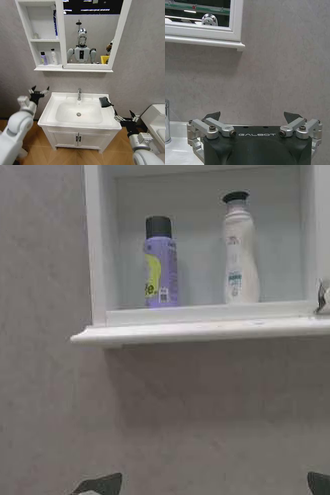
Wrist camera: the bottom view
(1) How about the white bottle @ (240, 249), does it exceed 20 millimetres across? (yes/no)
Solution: Yes.
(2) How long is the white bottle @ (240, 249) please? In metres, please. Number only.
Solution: 0.145
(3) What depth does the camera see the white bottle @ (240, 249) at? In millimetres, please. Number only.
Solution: 508
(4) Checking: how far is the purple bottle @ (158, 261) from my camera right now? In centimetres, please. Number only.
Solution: 50.7
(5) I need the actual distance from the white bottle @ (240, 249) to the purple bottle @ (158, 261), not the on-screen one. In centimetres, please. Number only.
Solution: 10.6
